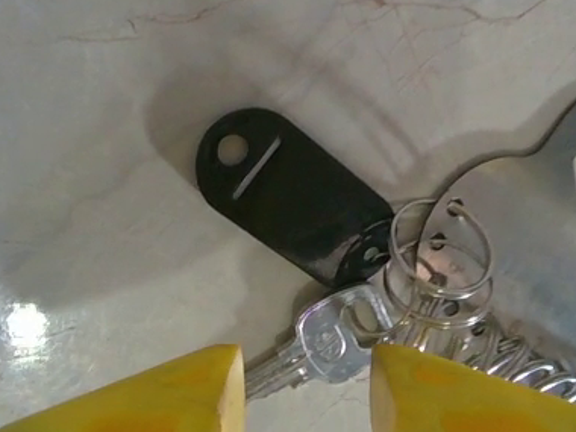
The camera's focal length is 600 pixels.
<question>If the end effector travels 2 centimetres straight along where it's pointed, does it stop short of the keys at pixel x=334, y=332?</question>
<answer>yes</answer>
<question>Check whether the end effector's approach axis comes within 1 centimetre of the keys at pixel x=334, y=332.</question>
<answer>no</answer>
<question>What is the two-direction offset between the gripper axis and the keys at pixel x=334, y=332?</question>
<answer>right: 0.6 centimetres; down: 2.0 centimetres</answer>
